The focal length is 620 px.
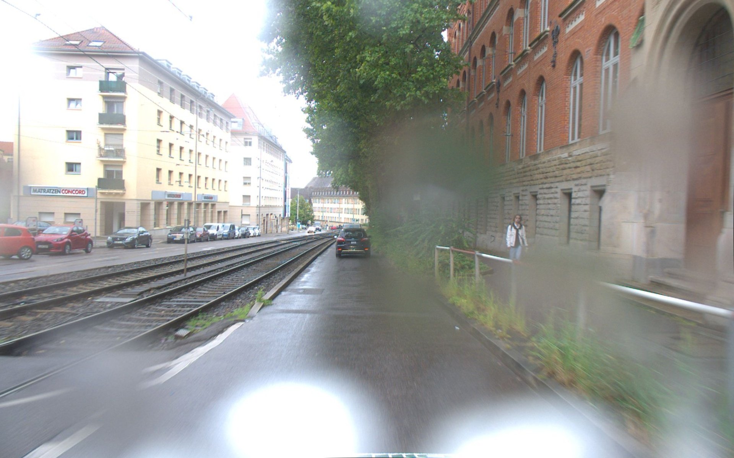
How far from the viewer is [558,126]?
70.7 ft

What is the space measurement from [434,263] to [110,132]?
46634mm

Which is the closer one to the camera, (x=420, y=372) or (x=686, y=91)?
(x=420, y=372)

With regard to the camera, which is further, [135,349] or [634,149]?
[634,149]

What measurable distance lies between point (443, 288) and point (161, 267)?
13712 millimetres

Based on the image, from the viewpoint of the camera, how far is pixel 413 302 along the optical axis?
510 inches

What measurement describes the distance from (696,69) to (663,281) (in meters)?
3.93

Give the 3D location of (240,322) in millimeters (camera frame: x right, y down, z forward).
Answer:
(-2110, 1476, 9807)

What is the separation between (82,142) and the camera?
55.4m

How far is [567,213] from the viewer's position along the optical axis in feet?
68.4

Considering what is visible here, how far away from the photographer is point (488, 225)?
32.6 m

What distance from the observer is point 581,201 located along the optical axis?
18.8m

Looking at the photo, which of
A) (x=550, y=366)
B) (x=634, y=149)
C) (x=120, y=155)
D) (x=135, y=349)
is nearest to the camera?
(x=550, y=366)

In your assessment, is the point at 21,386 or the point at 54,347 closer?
the point at 21,386

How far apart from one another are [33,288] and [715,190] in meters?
14.7

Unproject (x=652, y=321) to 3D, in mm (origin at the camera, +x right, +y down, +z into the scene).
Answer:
(4262, 1393, 9403)

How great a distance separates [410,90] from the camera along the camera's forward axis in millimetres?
21090

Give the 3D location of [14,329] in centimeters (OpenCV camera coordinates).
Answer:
(-573, 159, 987)

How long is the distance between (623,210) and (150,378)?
9.66 meters

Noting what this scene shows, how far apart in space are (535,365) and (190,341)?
4.54m

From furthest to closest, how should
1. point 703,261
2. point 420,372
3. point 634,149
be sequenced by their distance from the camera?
point 634,149, point 703,261, point 420,372

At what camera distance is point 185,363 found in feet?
22.9

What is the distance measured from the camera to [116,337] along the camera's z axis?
9504 millimetres
